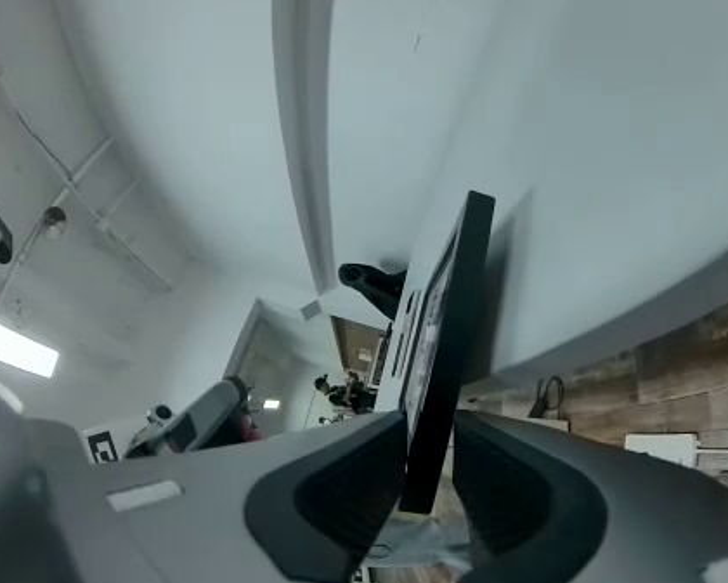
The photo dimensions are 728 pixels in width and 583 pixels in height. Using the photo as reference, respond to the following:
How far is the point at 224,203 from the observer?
175.0 centimetres

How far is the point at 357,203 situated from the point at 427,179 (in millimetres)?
493

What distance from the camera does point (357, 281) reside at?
5.753ft

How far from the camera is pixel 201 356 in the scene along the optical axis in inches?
100.41

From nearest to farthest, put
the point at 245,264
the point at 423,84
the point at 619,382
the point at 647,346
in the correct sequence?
the point at 647,346 → the point at 619,382 → the point at 423,84 → the point at 245,264

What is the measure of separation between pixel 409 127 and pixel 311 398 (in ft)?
22.14

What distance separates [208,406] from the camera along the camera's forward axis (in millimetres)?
208

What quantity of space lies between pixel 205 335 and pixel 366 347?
9.241 ft

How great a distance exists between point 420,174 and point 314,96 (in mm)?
617

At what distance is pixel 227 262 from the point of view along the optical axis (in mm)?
2701

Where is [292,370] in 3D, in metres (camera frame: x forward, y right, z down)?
(6.805, -1.910, 2.021)

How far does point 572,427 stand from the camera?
71.3 centimetres

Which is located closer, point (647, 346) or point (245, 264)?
point (647, 346)

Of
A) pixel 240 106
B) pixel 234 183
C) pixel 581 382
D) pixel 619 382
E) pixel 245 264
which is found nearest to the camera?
pixel 619 382

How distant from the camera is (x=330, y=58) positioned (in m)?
0.86

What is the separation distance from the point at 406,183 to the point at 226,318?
7.668ft

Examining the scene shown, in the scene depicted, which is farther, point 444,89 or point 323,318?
point 323,318

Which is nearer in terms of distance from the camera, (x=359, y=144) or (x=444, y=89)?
(x=444, y=89)

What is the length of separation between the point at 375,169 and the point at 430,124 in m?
0.40

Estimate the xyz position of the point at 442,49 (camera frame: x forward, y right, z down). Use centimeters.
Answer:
(69.0, 22.0, -85.4)

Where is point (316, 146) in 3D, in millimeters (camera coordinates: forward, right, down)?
(1291, -274, -743)

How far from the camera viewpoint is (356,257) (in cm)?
215.7

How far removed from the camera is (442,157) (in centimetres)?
108.4
